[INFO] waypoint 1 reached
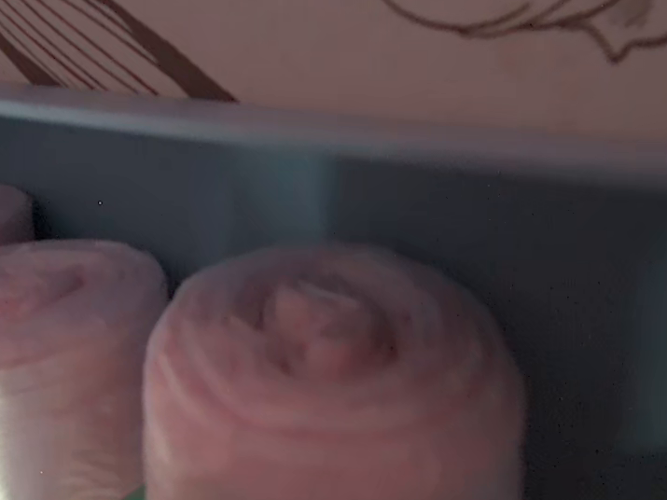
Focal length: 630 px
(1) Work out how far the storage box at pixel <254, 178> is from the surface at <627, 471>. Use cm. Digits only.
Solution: 6.3
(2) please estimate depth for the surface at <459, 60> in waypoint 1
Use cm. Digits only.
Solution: 8.1
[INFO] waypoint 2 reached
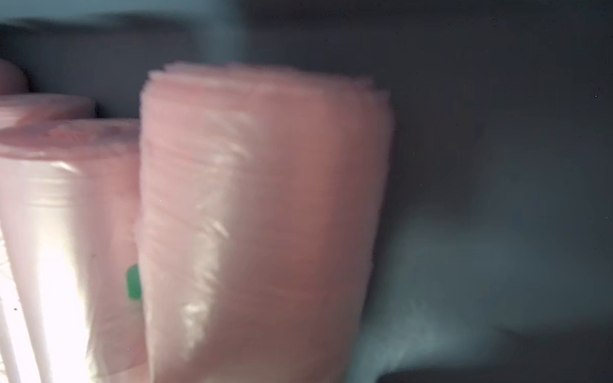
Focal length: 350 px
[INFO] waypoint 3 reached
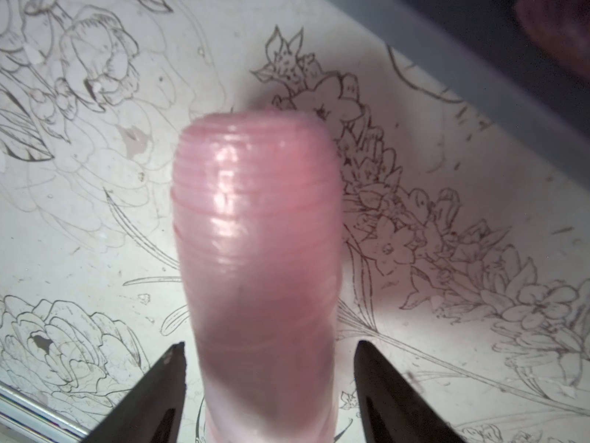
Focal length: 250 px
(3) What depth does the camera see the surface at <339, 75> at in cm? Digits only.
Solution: 8.0
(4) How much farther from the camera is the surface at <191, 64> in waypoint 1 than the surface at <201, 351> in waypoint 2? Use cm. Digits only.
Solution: 4.5
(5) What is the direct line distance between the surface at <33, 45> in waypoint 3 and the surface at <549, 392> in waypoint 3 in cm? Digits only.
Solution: 25.1
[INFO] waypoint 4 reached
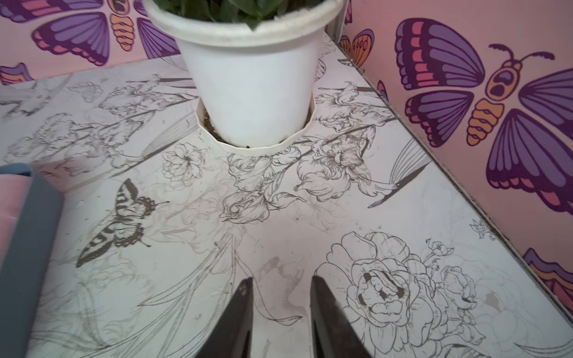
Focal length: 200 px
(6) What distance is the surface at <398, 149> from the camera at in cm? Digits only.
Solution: 25.8
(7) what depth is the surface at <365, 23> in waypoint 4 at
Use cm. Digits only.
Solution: 36.6
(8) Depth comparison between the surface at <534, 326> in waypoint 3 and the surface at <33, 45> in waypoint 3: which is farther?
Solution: surface at <534, 326> in waypoint 3
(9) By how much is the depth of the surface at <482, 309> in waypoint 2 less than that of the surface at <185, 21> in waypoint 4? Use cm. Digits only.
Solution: 5.3
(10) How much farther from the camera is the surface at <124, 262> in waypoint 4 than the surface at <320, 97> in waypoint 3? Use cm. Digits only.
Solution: 10.9
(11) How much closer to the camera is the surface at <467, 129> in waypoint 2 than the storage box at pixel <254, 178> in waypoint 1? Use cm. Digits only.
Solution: 2.7
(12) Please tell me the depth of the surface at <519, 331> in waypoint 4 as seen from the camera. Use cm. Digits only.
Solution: 16.4
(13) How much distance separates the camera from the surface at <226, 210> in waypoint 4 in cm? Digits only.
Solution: 21.8
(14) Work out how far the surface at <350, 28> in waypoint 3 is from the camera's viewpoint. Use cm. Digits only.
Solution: 7.5
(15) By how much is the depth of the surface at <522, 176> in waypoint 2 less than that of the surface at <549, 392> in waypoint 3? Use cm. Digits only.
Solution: 5.4
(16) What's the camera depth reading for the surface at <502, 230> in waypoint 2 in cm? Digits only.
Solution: 7.4
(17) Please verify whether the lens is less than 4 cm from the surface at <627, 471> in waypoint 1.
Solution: Nope
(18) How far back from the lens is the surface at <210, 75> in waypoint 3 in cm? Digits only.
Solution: 8.1
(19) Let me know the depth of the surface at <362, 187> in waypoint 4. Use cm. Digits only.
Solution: 23.1
